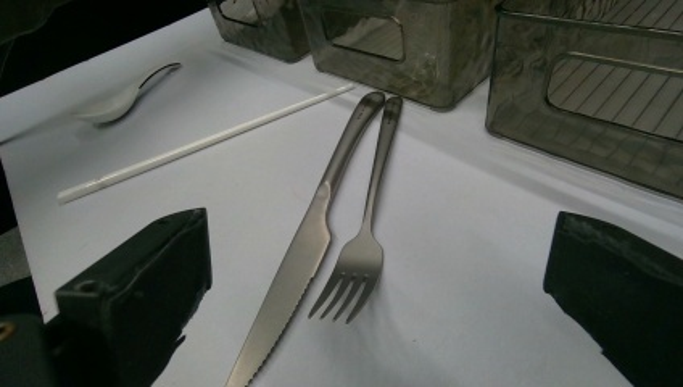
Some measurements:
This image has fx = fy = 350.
How far off is the knife @ x=297, y=266 from whoever took this picture?
Options: 333 mm | 185 mm | 600 mm | 1083 mm
Answer: 185 mm
Out of the fork @ x=363, y=260 and the white spoon @ x=121, y=100, which one is the farther away?
Options: the white spoon | the fork
Answer: the white spoon
Which one is less deep in the scene, point x=620, y=199 or point x=445, y=65?
Options: point x=620, y=199 | point x=445, y=65
Answer: point x=620, y=199
Okay, point x=202, y=274 versus point x=513, y=332: which one's closer to the camera?
Options: point x=202, y=274 | point x=513, y=332
Answer: point x=202, y=274
Compute the depth of point x=387, y=84 in camera coordinates.
Options: 273 mm | 547 mm | 137 mm
Answer: 273 mm
Give me the range from the camera to point x=387, y=97.
Options: 148 mm | 276 mm
Answer: 276 mm
What depth does the camera see point x=314, y=355 at?
Options: 152 mm | 33 mm | 71 mm
Answer: 152 mm
